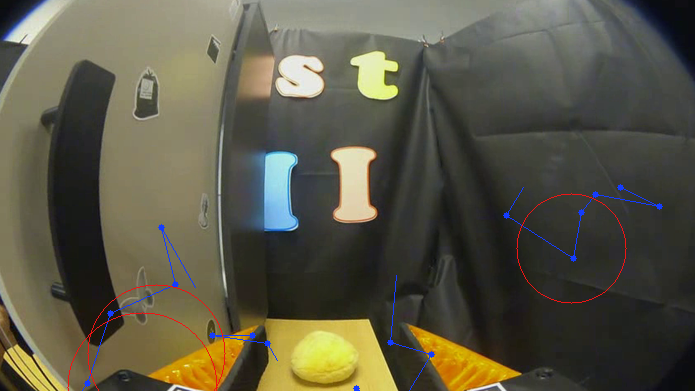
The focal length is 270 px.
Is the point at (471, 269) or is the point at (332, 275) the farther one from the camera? the point at (332, 275)
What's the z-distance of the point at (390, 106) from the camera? 96 centimetres
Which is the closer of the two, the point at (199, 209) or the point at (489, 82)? the point at (199, 209)
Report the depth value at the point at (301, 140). 89 centimetres
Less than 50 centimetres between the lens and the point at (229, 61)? yes
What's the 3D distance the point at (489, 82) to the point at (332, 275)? 91 centimetres
